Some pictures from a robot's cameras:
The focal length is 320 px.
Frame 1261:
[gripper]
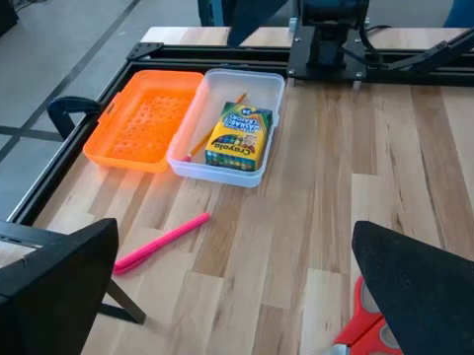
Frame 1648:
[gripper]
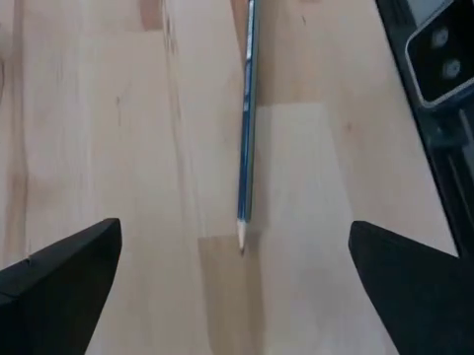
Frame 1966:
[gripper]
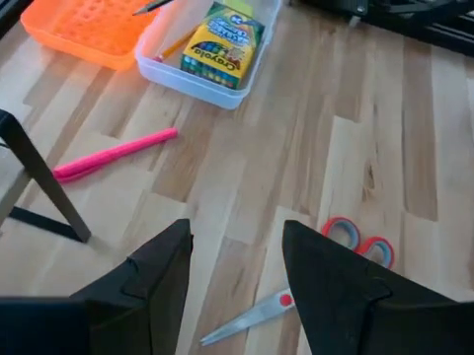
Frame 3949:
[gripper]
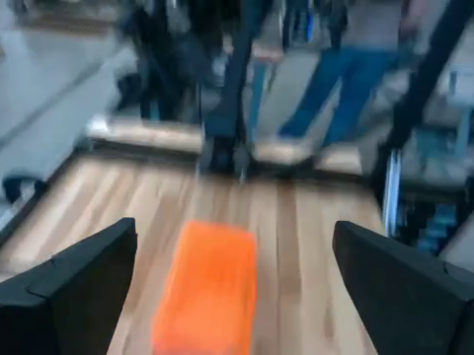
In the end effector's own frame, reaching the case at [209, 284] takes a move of 0.017 m left, 0.253 m down and 0.299 m forward.
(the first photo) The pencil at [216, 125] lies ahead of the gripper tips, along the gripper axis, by 0.369 m.
